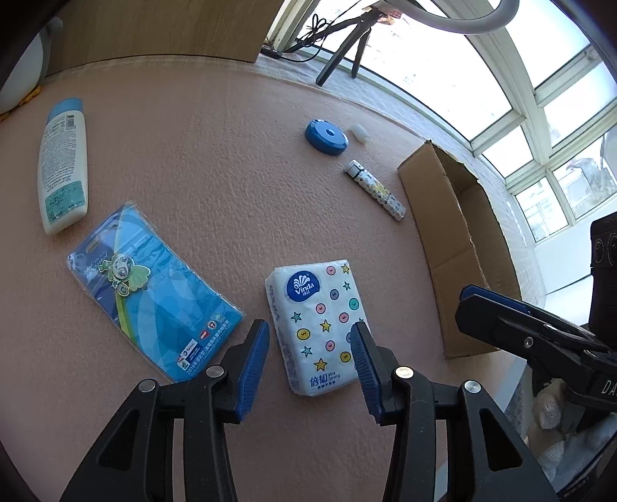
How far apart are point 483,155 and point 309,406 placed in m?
1.30

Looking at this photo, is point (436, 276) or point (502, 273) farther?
point (502, 273)

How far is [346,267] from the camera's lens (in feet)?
0.50

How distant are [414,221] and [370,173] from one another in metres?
0.08

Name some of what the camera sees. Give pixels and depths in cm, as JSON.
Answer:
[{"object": "tissue pack", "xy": [322, 328], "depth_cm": 12.9}]

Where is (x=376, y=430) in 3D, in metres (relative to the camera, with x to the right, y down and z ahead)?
(0.051, 0.128, 0.145)

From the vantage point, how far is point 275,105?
9.25 inches

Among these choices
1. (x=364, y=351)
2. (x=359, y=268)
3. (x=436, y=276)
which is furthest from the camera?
(x=436, y=276)

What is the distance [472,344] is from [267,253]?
0.680ft

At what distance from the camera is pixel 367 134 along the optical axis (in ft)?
0.92

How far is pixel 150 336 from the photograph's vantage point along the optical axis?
0.10 m

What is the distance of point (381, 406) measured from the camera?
0.07 m

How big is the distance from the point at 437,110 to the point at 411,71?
214mm

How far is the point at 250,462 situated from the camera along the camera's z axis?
0.10 metres

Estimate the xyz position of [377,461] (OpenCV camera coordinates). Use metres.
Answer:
(0.054, 0.156, 0.133)

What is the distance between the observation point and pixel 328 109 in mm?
285

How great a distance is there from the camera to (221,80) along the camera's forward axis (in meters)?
0.21
